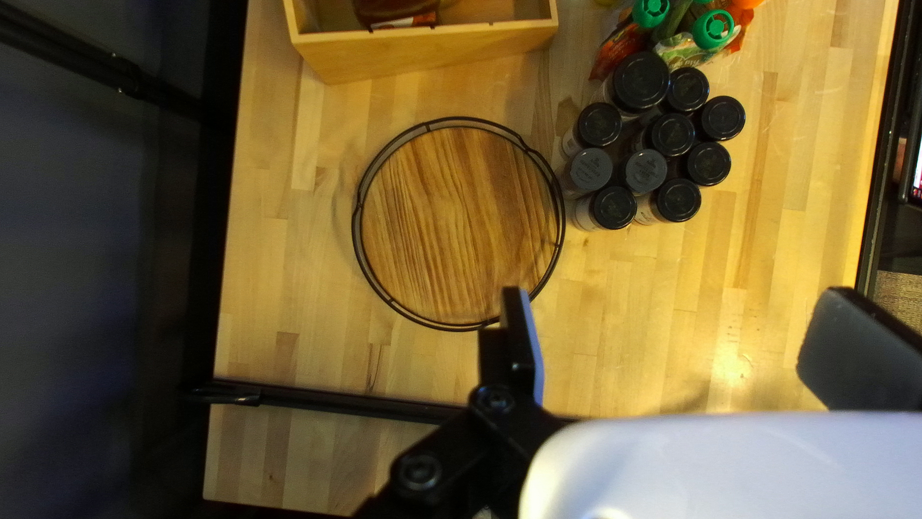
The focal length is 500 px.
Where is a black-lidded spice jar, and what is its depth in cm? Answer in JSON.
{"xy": [606, 208], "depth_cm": 49.9}
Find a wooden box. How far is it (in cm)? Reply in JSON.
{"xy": [488, 29], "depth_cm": 51.6}
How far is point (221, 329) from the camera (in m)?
0.624
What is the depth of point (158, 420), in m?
0.739
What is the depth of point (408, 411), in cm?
60.7
